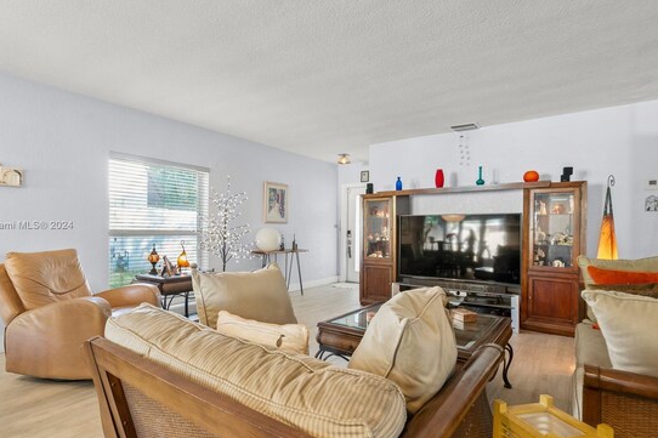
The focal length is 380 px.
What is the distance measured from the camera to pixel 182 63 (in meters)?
3.01

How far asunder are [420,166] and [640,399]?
14.7 feet

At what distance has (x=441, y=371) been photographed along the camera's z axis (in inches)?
38.3

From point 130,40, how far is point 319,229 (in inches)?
191

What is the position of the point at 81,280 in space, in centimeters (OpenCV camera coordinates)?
(-206, 52, 307)

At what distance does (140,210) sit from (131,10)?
251cm

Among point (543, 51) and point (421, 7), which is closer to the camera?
point (421, 7)

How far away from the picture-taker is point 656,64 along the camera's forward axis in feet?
10.6

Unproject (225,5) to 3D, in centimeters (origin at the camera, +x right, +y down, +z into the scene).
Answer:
(-62, -126, 226)

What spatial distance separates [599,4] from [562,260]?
2658mm

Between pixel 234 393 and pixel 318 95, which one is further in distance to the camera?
pixel 318 95

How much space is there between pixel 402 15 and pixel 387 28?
16cm

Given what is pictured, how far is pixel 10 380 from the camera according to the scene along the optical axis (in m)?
2.58

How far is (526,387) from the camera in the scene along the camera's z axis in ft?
8.79

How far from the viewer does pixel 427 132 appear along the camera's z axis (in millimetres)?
5221

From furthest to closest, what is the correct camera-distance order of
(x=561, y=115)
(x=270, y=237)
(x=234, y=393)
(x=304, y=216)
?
(x=304, y=216)
(x=270, y=237)
(x=561, y=115)
(x=234, y=393)

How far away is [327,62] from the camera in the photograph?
9.96ft

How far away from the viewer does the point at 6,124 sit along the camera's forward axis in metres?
3.20

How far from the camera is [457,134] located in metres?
5.15

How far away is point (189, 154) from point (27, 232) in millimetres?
1971

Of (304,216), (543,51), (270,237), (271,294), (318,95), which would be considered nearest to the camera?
(271,294)

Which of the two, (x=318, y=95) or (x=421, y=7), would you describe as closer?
(x=421, y=7)

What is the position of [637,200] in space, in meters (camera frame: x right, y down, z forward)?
(3.15, -0.18, 4.14)
